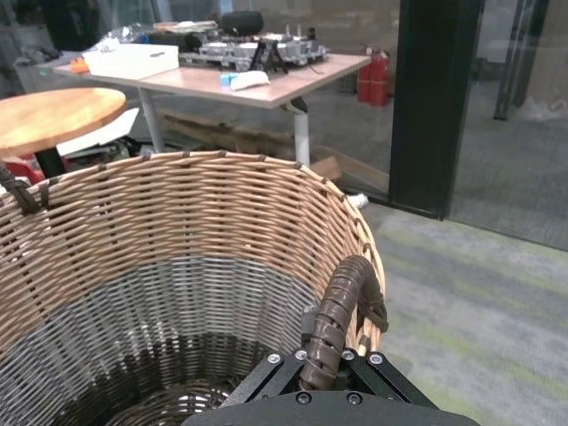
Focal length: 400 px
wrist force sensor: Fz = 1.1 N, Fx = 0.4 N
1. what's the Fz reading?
1.1 N
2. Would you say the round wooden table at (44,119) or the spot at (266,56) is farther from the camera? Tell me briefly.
The spot at (266,56) is further away.
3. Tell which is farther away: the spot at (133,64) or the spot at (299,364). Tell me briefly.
The spot at (133,64), it's more distant.
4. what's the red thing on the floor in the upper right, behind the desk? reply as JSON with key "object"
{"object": "fire extinguishers"}
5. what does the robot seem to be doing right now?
It seems to be gripping, or about to grip, a woven basket by its handle.
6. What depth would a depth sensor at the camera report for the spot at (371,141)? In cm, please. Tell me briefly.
Looks like 207 cm.
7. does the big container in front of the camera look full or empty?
It looks empty from what's visible of the inside.
